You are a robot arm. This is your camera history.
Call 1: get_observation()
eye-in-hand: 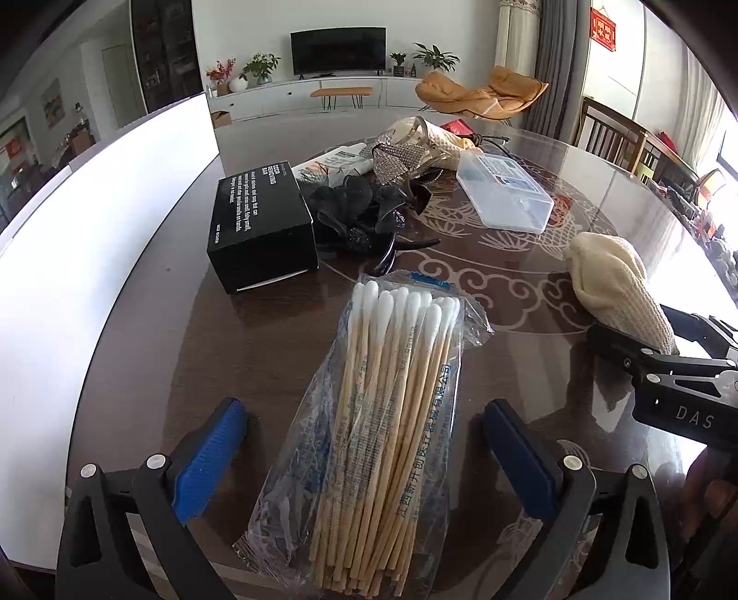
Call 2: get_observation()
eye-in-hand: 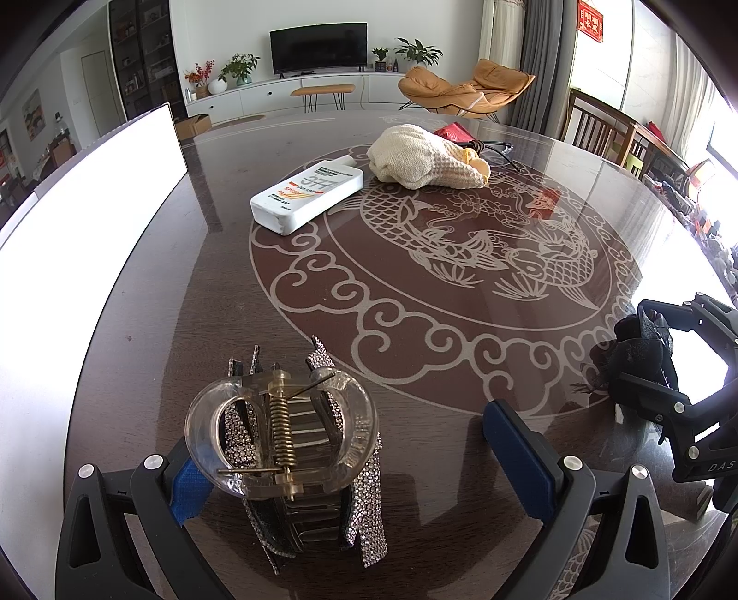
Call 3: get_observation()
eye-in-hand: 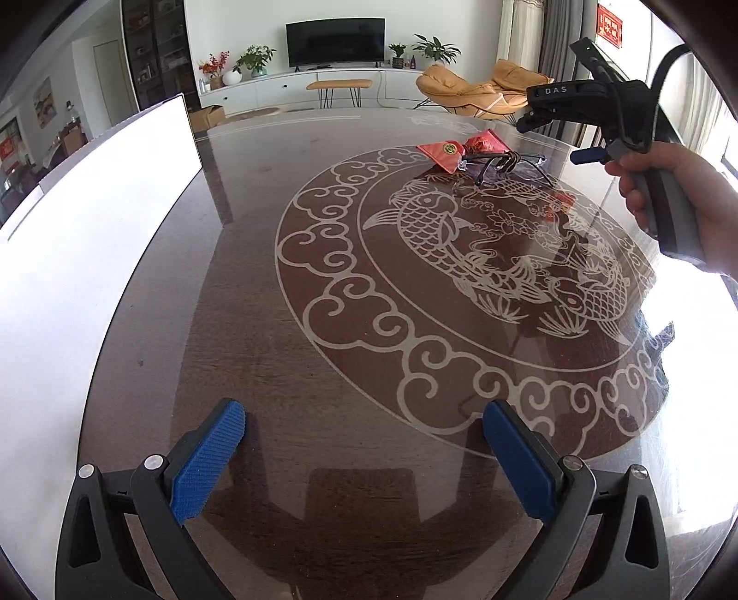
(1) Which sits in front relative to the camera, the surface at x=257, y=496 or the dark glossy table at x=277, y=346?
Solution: the surface at x=257, y=496
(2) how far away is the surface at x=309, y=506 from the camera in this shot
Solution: 9.3cm
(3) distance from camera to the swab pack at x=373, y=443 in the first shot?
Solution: 8.6cm
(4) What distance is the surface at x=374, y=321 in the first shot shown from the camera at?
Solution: 10.2cm
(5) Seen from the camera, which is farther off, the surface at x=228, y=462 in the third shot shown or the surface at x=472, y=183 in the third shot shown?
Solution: the surface at x=472, y=183 in the third shot shown
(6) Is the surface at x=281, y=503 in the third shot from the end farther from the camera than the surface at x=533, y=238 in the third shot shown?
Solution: nope
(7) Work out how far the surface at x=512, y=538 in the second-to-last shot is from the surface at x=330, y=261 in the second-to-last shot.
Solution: 17.7cm
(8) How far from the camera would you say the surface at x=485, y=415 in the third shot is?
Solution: 10.7cm
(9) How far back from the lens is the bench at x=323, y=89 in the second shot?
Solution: 191.2cm
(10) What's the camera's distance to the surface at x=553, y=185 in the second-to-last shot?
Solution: 26.4cm
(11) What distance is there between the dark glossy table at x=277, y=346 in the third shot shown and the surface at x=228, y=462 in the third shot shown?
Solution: 6.1cm
